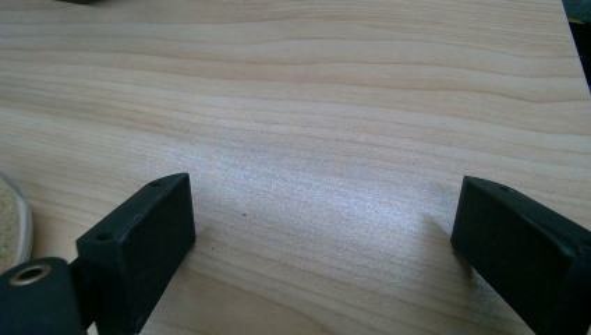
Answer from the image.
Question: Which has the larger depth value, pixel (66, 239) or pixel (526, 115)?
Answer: Pixel (526, 115)

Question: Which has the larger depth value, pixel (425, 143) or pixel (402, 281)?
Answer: Pixel (425, 143)

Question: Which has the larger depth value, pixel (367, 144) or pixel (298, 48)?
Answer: Pixel (298, 48)

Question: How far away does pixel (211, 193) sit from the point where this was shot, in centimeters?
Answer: 11.6 centimeters

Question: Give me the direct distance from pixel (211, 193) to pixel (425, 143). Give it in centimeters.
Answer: 9.0 centimeters

